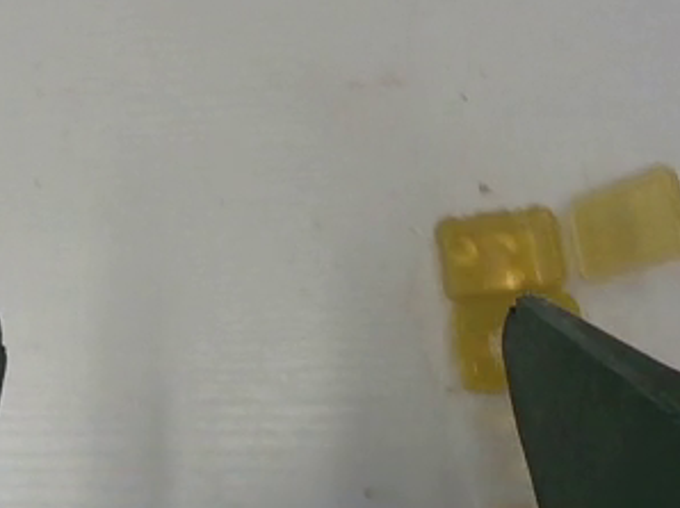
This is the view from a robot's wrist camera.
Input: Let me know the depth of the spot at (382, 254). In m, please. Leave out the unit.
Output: 0.314
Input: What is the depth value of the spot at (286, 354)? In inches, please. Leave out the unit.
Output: 12.0
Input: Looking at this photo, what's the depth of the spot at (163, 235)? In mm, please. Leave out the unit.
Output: 314
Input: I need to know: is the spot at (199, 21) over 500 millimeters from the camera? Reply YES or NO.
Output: NO
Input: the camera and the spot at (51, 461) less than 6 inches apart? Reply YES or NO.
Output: NO
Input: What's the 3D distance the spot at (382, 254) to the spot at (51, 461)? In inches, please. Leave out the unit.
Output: 5.2
